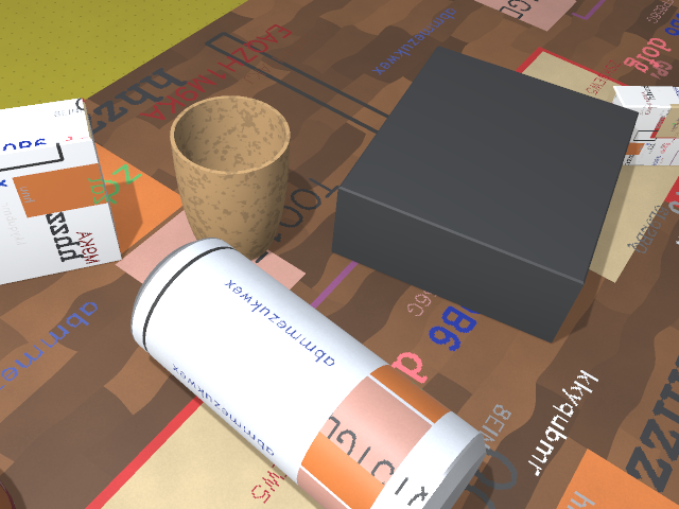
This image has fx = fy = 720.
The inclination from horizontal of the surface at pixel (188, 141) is 89°.
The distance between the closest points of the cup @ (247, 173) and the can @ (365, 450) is 1.3 cm.
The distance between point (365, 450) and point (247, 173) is 11.9 cm.
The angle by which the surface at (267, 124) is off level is 90°.
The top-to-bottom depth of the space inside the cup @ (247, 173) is 5.6 cm.
